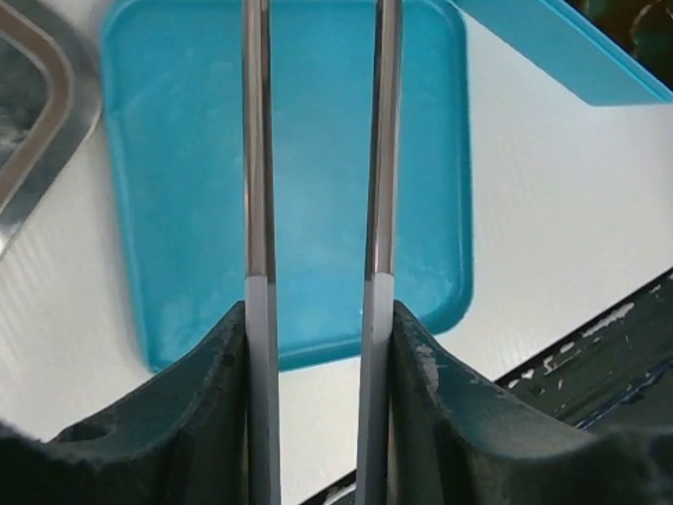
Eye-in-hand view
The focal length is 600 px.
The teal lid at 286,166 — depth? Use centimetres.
29.8 cm

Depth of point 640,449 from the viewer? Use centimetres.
3.4 cm

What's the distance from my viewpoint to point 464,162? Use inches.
13.3 in

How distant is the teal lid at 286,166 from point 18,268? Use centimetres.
13.1 cm

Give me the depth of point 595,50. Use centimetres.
29.9 cm

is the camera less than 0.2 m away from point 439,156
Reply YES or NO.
NO

